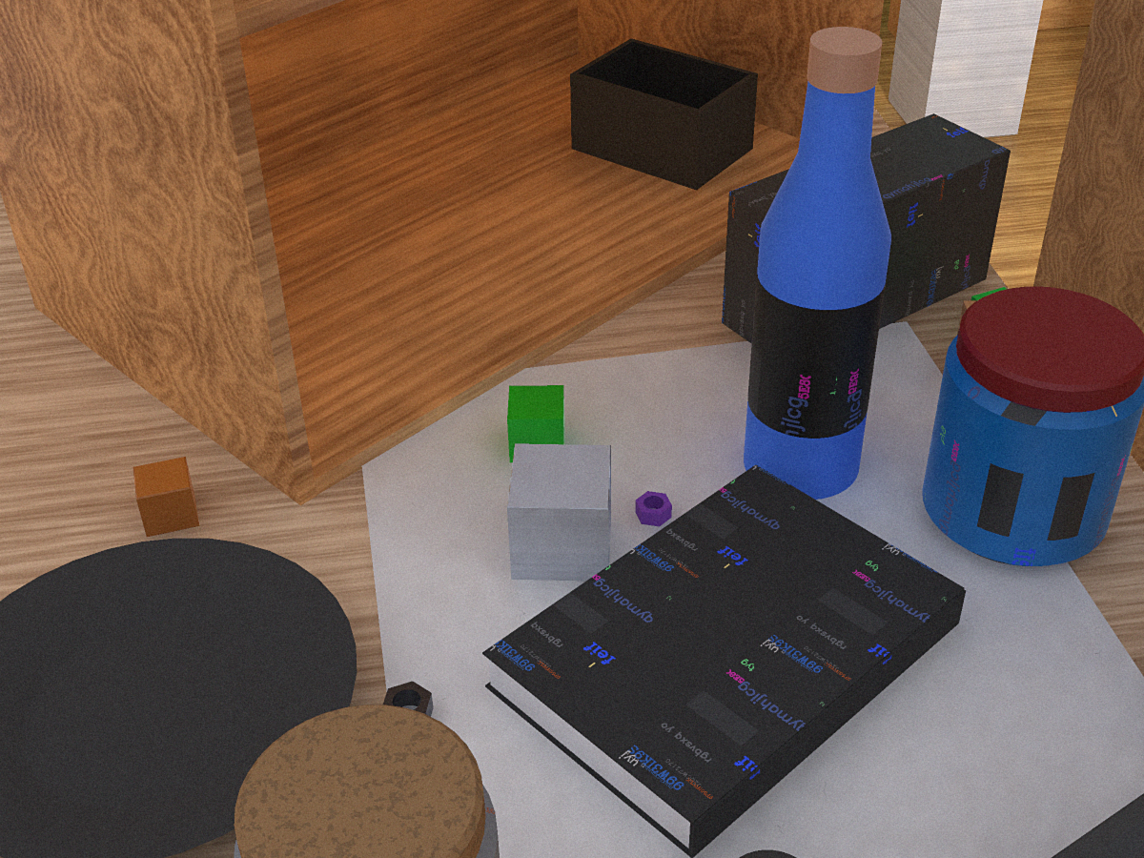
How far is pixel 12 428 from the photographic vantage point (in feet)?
2.56

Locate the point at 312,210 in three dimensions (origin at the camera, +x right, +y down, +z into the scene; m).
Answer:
(-0.172, -0.145, 0.943)

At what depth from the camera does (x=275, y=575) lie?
66.1 centimetres

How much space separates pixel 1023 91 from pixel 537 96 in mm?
1554

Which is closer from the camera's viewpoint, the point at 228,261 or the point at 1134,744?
the point at 1134,744

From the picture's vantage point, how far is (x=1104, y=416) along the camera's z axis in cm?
62.3

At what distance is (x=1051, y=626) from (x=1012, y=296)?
15.4 cm

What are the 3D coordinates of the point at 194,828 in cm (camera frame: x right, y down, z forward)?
(-14.6, 15.5, 55.2)

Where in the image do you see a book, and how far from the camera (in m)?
(722,652), 0.610 m

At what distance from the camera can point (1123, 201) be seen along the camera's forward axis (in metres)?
1.23

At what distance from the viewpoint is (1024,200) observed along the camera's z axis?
7.401ft

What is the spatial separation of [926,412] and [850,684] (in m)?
0.23

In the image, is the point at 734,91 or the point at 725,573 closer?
the point at 725,573

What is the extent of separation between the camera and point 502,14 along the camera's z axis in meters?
1.05

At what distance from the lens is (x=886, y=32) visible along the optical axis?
278.2cm

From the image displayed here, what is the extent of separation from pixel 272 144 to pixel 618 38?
11.68 inches

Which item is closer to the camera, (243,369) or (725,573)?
(725,573)

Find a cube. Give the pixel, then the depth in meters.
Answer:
(535, 416), 0.731 meters

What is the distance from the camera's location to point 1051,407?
24.35 inches
